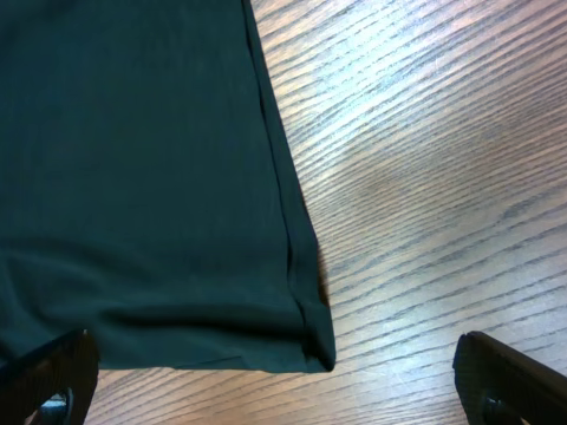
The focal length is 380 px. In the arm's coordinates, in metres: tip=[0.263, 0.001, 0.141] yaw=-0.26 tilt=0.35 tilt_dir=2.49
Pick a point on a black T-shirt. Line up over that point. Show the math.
Black T-shirt: pixel (104, 216)
Spot straight below the gripper: (357, 199)
Offset right in the image ≈ -0.194 m
Offset up in the image ≈ -0.031 m
Image right, in the arm's axes = (cos(yaw), sin(yaw)) = (cos(-0.26), sin(-0.26)) = (0.966, -0.257)
Image up, in the arm's axes = (-sin(yaw), cos(yaw)) = (0.257, 0.966)
Move = offset right · image right + offset up · image up = -0.194 · (0.966, -0.257) + (-0.031) · (0.257, 0.966) = (-0.195, 0.020) m
New position = tip + move = (0.263, 0.001) + (-0.195, 0.020) = (0.068, 0.021) m
Distance to move = √((-0.195)² + 0.020²) = 0.196 m
Lined up before moving (within 0.02 m)? 0.196 ≥ 0.02, so no
